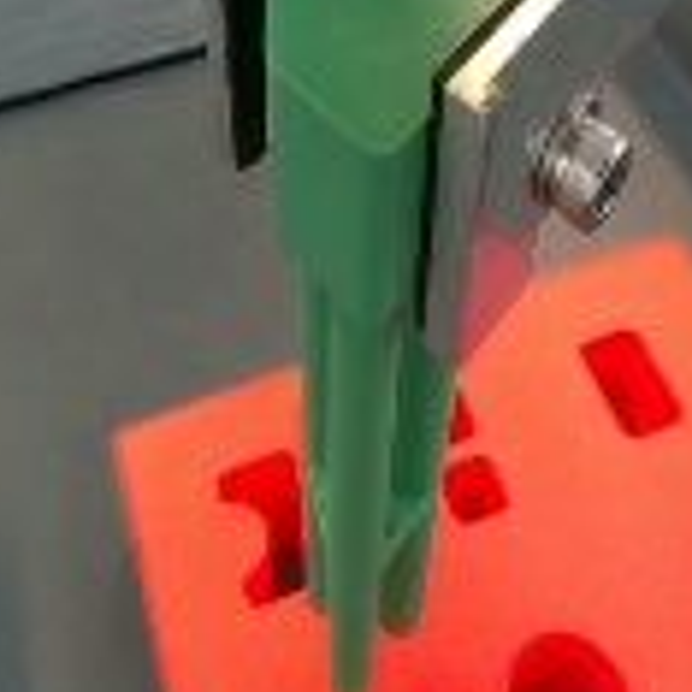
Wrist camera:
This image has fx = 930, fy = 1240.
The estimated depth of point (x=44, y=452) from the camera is 38 centimetres.
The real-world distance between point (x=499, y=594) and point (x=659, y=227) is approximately 21 centimetres.
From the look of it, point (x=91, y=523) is 36 centimetres from the camera.
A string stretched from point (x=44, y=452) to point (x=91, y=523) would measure 4 centimetres.
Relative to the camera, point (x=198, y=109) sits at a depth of 49 centimetres.
